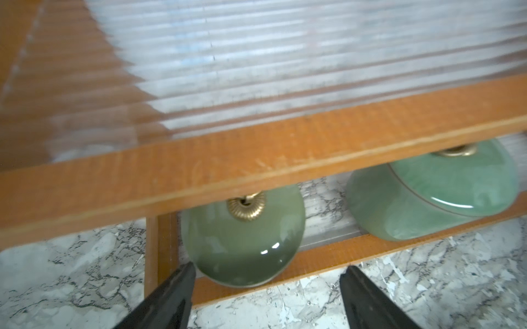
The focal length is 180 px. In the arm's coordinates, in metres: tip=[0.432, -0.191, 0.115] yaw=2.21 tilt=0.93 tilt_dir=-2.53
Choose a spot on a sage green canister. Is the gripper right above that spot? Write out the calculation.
Sage green canister: pixel (414, 196)
Going straight down, the gripper lands at: (263, 269)
Gap right in the picture ≈ 0.090 m
Gap up in the picture ≈ 0.037 m
Picture right, in the arm's axes = (cos(yaw), sin(yaw)) = (cos(2.21), sin(2.21)) = (-0.597, 0.803)
Picture up, in the arm's axes = (-sin(yaw), cos(yaw)) = (-0.803, -0.597)
Move = gap right × picture right + gap up × picture up = 0.090 × (-0.597, 0.803) + 0.037 × (-0.803, -0.597) = (-0.083, 0.050) m
Target = tip + move = (0.432, -0.191) + (-0.083, 0.050) = (0.349, -0.141) m
Length of the move = √((-0.083)² + 0.050²) = 0.097 m
Lined up (within 0.02 m)? 0.097 ≥ 0.02, so no
